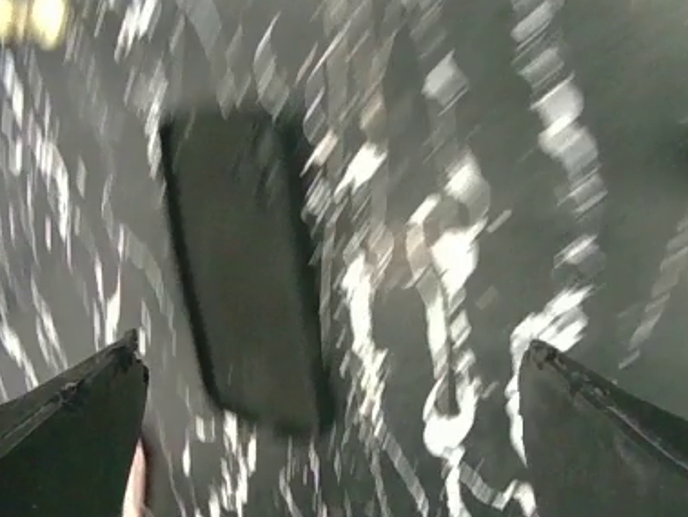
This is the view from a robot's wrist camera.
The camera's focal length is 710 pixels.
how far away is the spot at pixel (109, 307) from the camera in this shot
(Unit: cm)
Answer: 40.3 centimetres
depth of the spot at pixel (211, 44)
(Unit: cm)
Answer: 29.1 centimetres
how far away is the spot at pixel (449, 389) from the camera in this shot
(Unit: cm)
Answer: 27.5 centimetres
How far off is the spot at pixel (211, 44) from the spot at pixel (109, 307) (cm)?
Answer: 17.9 centimetres
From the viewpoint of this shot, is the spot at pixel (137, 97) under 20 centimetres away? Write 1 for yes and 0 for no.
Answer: 0
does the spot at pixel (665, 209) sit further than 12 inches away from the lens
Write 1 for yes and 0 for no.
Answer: 0
